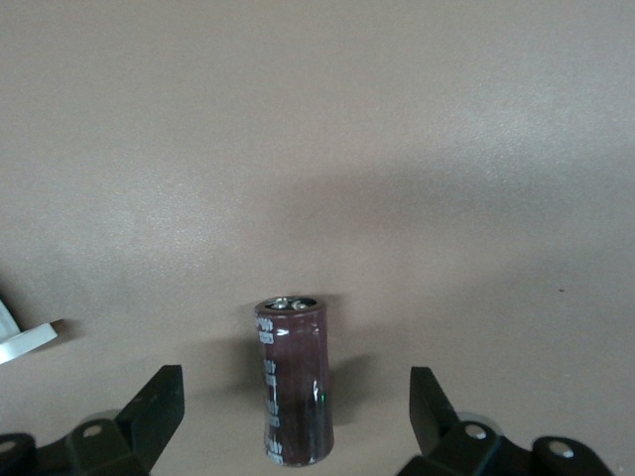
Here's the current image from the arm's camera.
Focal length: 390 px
Q: At which pixel can you see the electrolytic capacitor, and how far away, in cm?
A: (294, 383), 14.6 cm
Q: please estimate depth for point (591, 210)
Reply in plain English.
A: Depth: 17.0 cm.
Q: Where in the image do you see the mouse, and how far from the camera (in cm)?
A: I can't spot any mouse.
